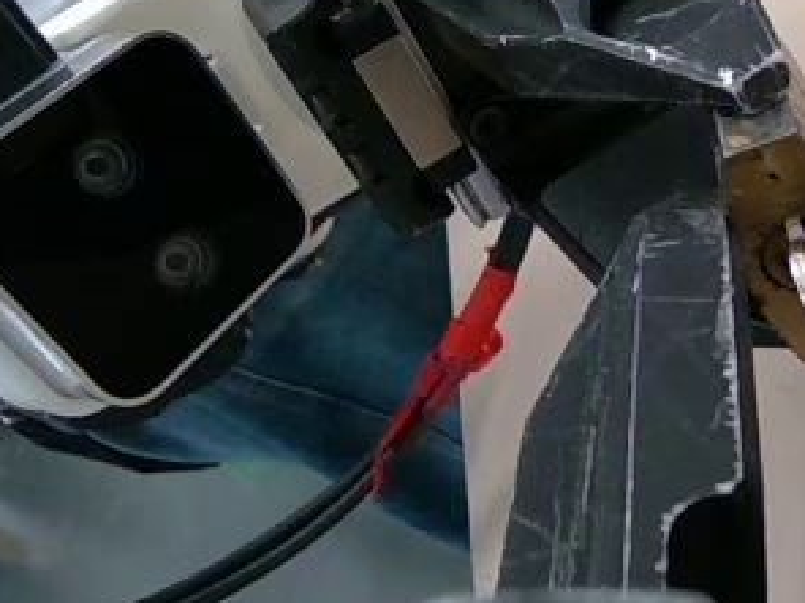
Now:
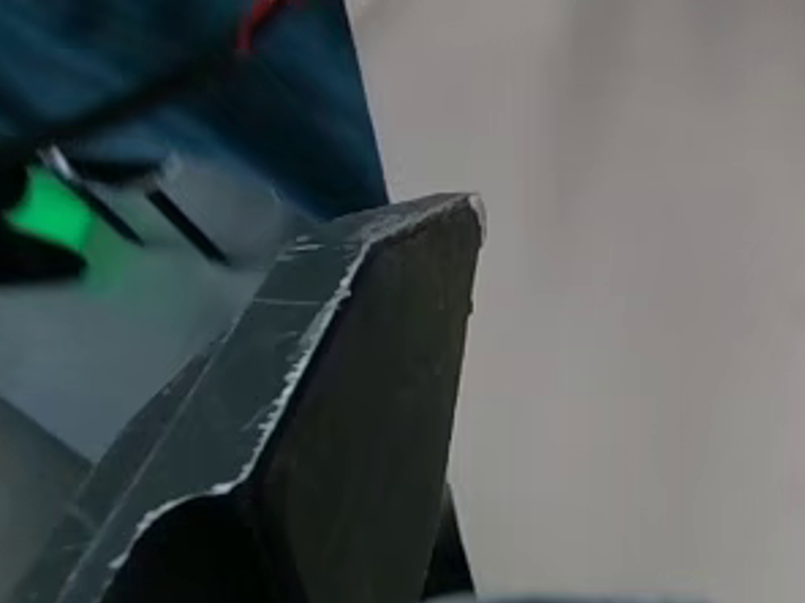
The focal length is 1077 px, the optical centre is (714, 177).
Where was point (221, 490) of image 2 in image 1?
on the gripper
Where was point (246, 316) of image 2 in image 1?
on the gripper
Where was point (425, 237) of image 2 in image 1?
on the gripper
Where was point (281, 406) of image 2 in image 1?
on the gripper
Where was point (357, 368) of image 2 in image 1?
on the gripper
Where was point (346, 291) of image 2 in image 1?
on the gripper
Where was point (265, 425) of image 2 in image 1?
on the gripper
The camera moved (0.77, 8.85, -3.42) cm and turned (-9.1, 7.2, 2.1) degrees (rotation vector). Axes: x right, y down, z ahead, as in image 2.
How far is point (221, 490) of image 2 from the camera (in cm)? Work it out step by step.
In image 1: it moves with the camera, so can't triangulate
Estimated depth ≈ 5.7 cm
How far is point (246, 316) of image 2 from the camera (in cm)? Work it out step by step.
In image 1: it moves with the camera, so can't triangulate
Estimated depth ≈ 6.9 cm
